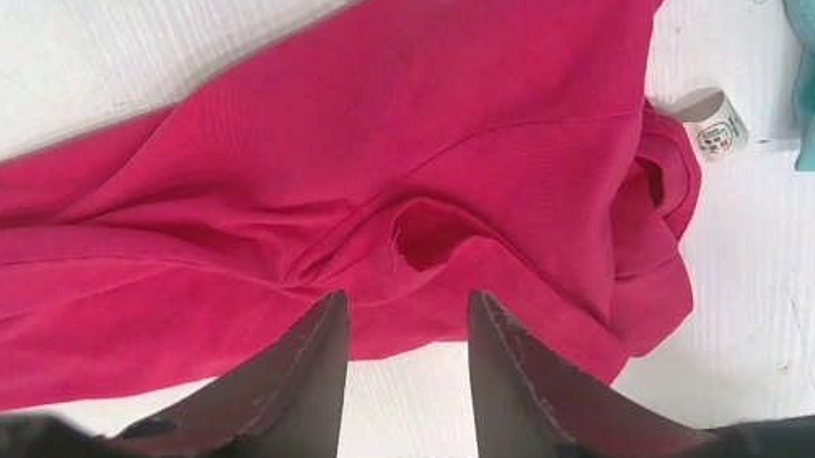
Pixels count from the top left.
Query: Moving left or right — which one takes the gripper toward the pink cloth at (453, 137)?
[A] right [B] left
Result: [A] right
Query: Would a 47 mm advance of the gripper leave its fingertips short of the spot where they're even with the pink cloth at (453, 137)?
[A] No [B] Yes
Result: [B] Yes
